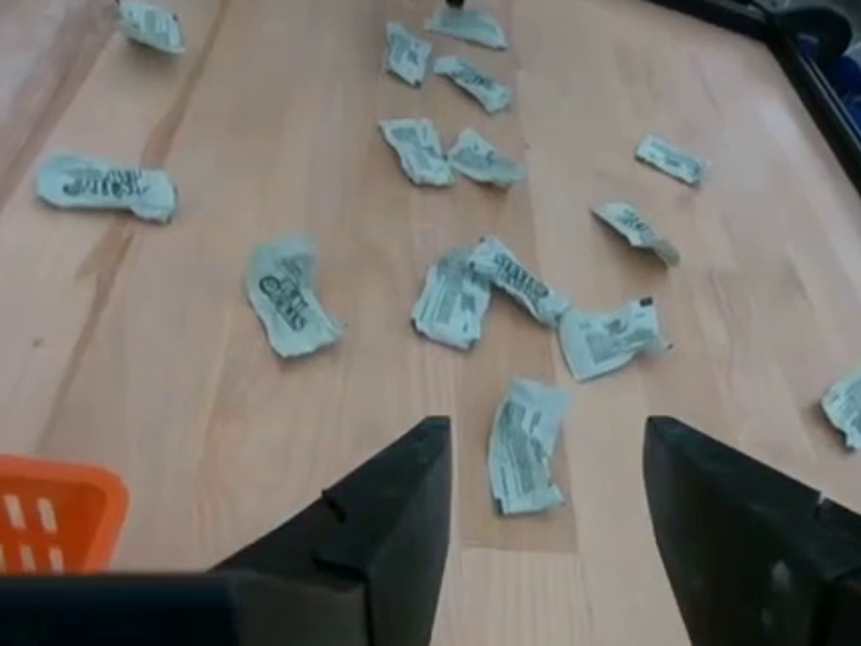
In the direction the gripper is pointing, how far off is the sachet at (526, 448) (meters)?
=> 0.130 meters.
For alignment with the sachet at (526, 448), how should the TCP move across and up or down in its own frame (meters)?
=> 0.006 meters right, then 0.078 meters down.
